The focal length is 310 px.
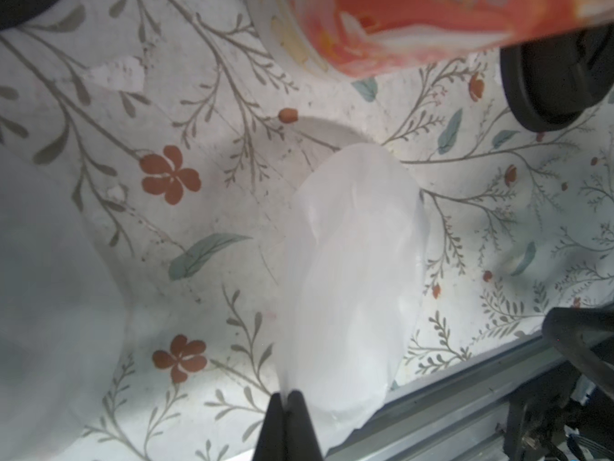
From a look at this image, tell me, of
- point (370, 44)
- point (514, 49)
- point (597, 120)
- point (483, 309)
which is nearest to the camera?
point (370, 44)

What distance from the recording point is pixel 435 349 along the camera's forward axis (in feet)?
0.611

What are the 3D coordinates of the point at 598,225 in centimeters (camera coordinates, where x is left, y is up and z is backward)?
(-22.3, 0.3, -25.6)

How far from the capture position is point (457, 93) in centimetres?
15.7

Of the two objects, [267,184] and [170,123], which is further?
[267,184]

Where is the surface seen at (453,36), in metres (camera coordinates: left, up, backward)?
(-0.029, 0.036, -0.064)

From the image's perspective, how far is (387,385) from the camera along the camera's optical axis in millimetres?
149

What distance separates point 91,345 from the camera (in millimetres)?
96

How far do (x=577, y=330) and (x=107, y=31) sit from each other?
21.8cm

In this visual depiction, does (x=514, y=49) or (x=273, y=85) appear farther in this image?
(x=514, y=49)

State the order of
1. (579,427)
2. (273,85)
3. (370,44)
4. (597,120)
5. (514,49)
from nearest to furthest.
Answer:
(370,44) → (273,85) → (514,49) → (597,120) → (579,427)

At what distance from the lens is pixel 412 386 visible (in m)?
0.184

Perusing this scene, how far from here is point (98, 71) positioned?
0.278ft

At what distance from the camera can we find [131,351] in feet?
0.336

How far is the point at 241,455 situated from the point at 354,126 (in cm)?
14.4

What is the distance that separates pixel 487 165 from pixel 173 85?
0.164 meters

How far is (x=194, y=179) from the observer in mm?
103

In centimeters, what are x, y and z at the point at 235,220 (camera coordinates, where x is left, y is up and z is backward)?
(2.7, 0.3, -11.3)

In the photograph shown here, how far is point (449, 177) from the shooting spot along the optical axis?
166mm

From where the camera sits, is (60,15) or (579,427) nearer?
(60,15)

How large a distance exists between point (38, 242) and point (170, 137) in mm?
49

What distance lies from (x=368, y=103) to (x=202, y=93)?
69mm

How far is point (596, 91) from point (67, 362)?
0.864 ft
